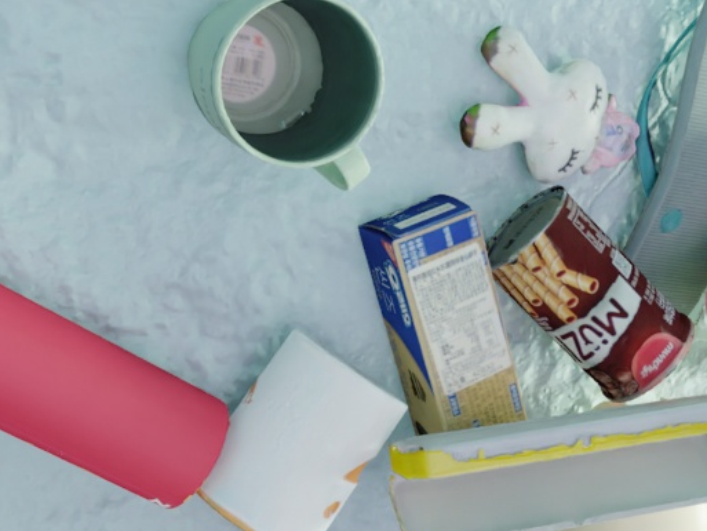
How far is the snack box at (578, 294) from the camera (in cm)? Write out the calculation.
Opposite edges: (512, 216), (667, 377)
Real size ≈ 13.5 cm
Size in pixels = √((667 - 512)² + (377 - 216)²) = 223 px
Focal length ≈ 1260 px
Distance from the camera = focal length · real size / size in pixels = 1260 · 13.5 / 223 = 76.3 cm
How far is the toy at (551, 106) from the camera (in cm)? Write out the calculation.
Opposite edges: (483, 58), (638, 124)
Real size ≈ 10.0 cm
Size in pixels = √((638 - 483)² + (124 - 58)²) = 168 px
Distance from the camera = focal length · real size / size in pixels = 1260 · 10.0 / 168 = 75.0 cm
